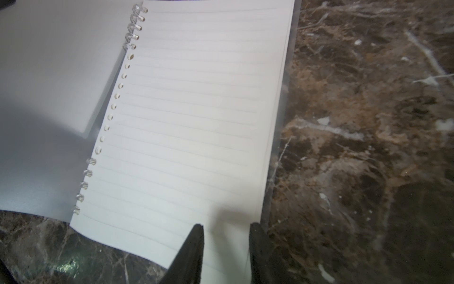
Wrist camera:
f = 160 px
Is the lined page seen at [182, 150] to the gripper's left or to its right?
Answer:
Left.
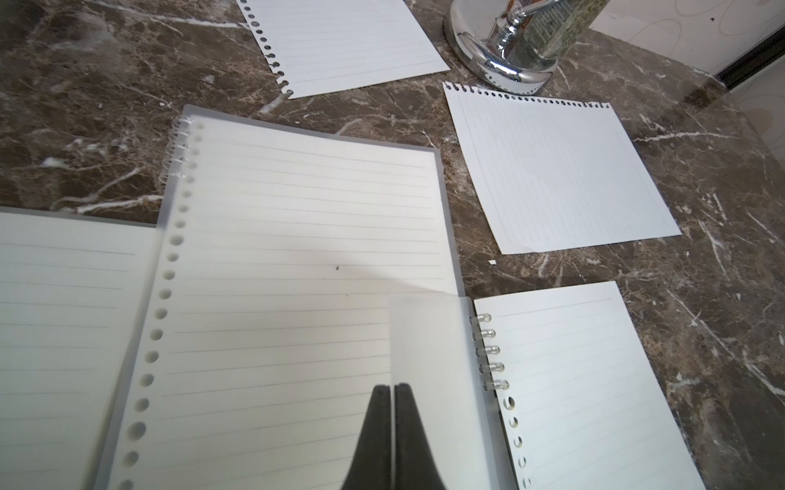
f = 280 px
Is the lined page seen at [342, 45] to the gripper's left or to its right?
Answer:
Left.
